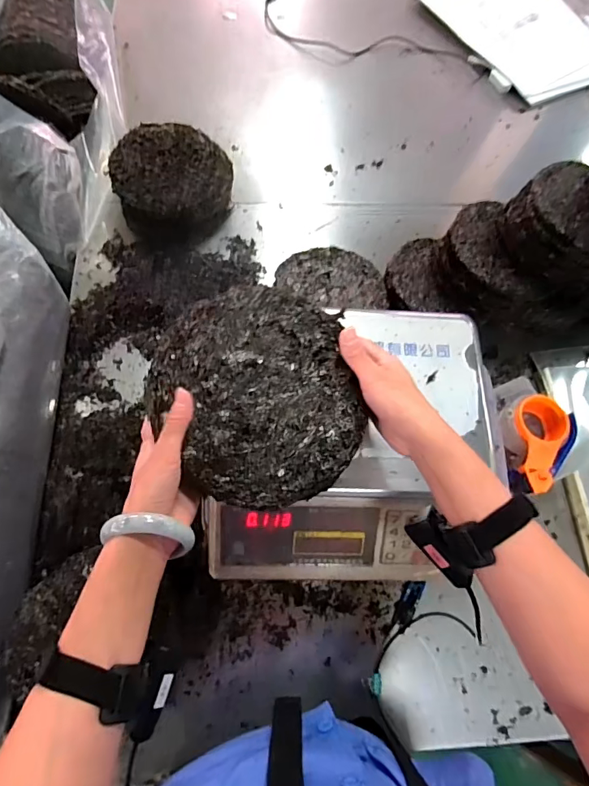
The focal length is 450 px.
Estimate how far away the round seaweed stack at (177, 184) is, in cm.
91.1
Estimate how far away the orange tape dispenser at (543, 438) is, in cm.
71.0
